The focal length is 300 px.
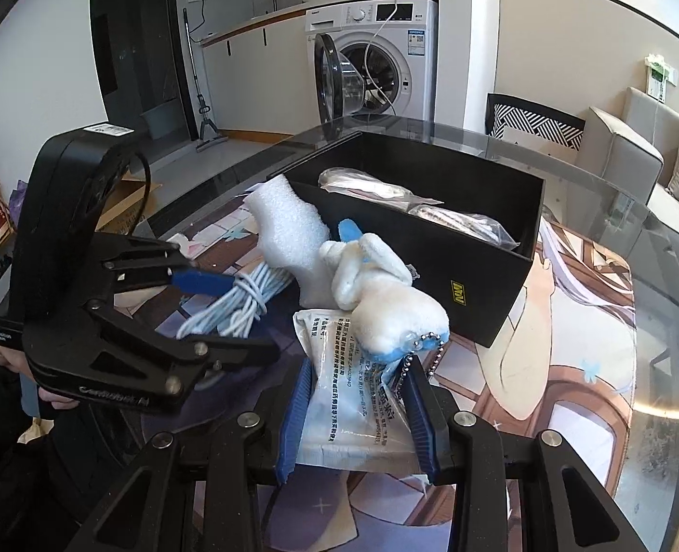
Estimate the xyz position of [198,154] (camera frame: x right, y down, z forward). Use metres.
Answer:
(-1.068, -0.920, 1.922)

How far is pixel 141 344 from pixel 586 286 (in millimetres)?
322

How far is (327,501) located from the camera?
4.46 inches

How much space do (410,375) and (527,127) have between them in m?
1.64

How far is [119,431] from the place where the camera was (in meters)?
0.14

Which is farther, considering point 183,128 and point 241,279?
point 183,128

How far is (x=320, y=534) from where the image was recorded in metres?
0.10

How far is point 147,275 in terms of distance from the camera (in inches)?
6.35

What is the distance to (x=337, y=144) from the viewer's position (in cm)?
24.1

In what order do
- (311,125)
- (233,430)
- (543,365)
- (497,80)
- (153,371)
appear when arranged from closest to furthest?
(233,430)
(153,371)
(543,365)
(497,80)
(311,125)

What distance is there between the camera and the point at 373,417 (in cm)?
10.6

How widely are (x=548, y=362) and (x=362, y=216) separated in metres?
0.15

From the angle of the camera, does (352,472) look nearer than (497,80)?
Yes

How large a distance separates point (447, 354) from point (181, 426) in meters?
0.17

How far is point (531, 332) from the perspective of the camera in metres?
0.17

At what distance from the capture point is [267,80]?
4.864ft

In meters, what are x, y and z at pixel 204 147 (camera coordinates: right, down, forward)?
(-1.059, -1.006, 1.972)

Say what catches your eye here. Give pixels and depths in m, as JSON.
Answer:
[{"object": "white printed packet", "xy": [351, 406], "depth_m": 0.110}, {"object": "washing machine", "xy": [380, 59], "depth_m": 0.956}, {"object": "box", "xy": [438, 228], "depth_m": 0.140}, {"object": "printed mat", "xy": [558, 368], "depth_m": 0.147}, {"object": "white plush toy", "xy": [392, 305], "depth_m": 0.104}]
